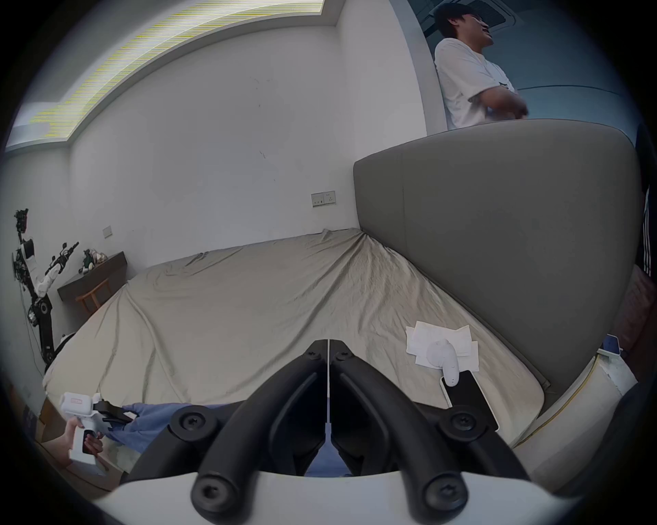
**What is the true 3D distance from the surface at (x=226, y=210) to the surface at (x=429, y=133)?**
About 139.1 centimetres

**depth from camera for the surface at (x=407, y=349)**
About 40.6 centimetres

**Give the depth of the surface at (x=260, y=162) relative to the camera.**
About 124.0 centimetres

**Tell me the distance between the camera and the surface at (x=291, y=380).**
About 6.8 centimetres

**Given the surface at (x=429, y=150) and the surface at (x=480, y=194), return the one farther from the camera.**
The surface at (x=429, y=150)

**i need the depth for the surface at (x=429, y=133)**
About 55.8 centimetres

